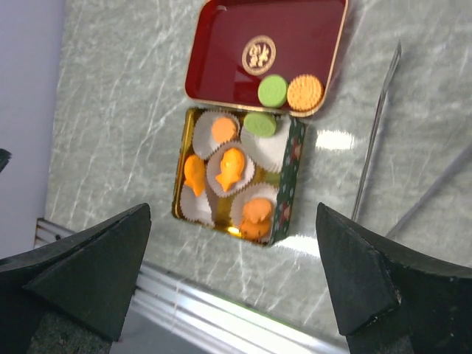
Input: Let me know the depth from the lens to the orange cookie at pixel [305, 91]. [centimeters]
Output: about 37.7cm
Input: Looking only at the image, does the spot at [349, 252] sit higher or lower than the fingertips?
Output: lower
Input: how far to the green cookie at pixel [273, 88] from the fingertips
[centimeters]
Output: about 29.4cm
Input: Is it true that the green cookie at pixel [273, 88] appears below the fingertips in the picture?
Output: no
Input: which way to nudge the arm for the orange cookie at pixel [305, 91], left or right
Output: right
